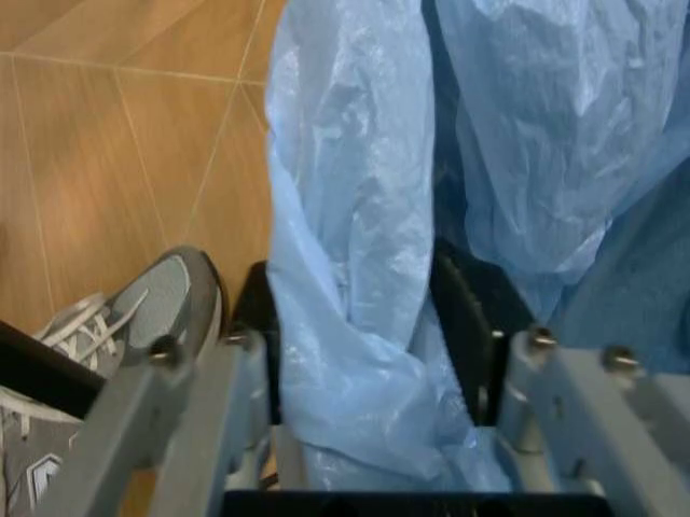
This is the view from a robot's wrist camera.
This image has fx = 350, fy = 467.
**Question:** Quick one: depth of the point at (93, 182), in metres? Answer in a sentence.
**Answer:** Relative to the camera, the point at (93, 182) sits at a depth of 0.435 m.

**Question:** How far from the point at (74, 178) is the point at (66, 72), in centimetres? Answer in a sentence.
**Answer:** Taking depth into account, the point at (66, 72) and the point at (74, 178) are 15.3 cm apart.

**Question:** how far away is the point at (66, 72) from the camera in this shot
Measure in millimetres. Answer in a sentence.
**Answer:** The camera is separated from the point at (66, 72) by 503 mm.

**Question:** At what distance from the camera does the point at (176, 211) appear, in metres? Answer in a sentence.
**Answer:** The estimated depth of the point at (176, 211) from the camera is 0.403 m.

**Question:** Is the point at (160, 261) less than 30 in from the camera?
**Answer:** yes

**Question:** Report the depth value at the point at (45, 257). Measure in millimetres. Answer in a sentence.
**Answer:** Looking through the camera, the point at (45, 257) is about 408 mm away.

